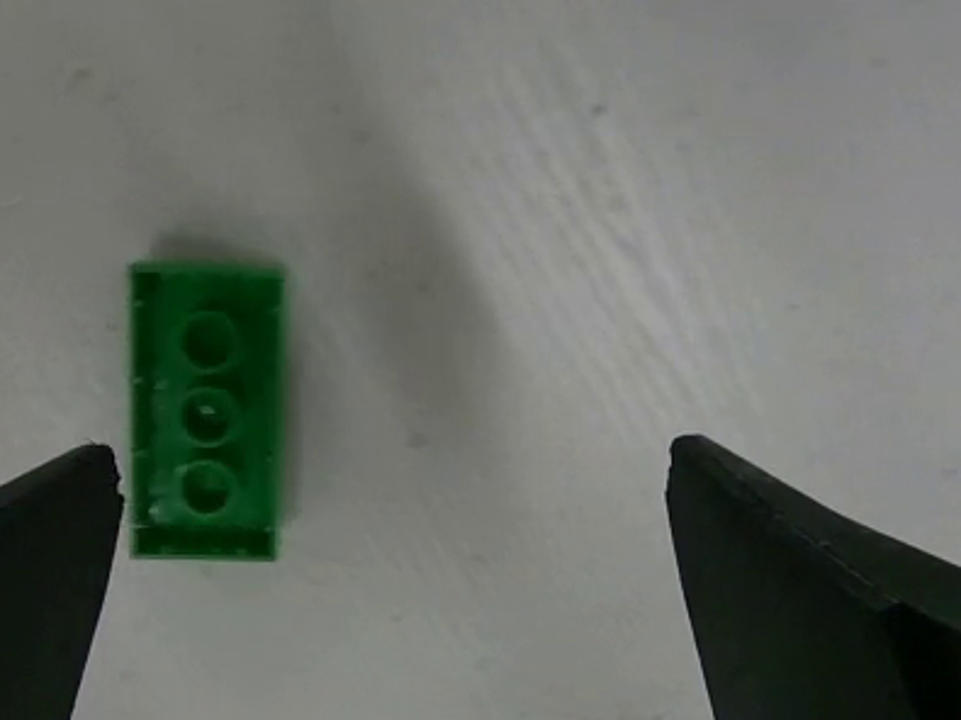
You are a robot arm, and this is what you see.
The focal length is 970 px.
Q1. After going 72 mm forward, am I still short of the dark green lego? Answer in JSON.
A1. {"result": false}

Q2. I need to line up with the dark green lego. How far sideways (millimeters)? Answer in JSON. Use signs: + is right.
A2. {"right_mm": -40}

